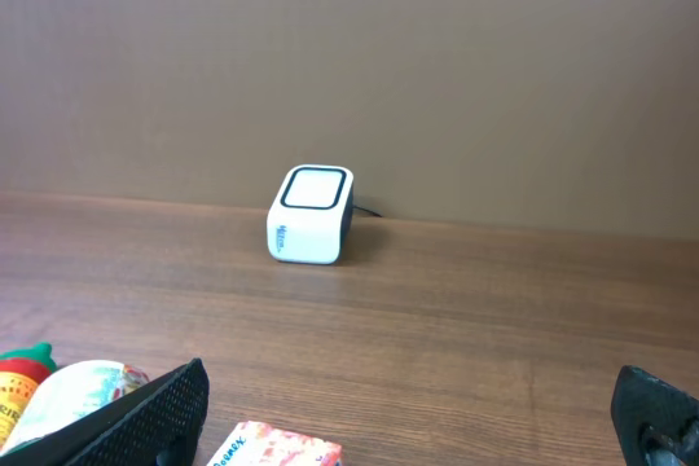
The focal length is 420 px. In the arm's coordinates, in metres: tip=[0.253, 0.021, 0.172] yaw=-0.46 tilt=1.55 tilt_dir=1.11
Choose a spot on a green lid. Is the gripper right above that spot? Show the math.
Green lid: at (39, 354)
Where the gripper would land: below the picture
Offset right in the picture: about -0.270 m
Offset up in the picture: about 0.167 m
Picture right, in the arm's axes = (cos(yaw), sin(yaw)) = (cos(-0.46), sin(-0.46)) = (0.896, -0.444)
Picture up, in the arm's axes = (-sin(yaw), cos(yaw)) = (0.444, 0.896)
Move = offset right * picture right + offset up * picture up = -0.270 * (0.896, -0.444) + 0.167 * (0.444, 0.896) = (-0.168, 0.270) m
New position = tip + move = (0.253, 0.021) + (-0.168, 0.270) = (0.085, 0.291) m
Length of the move = sqrt((-0.168)^2 + 0.270^2) = 0.318 m
Lined up (within 0.02 m)? 0.318 >= 0.02, so no
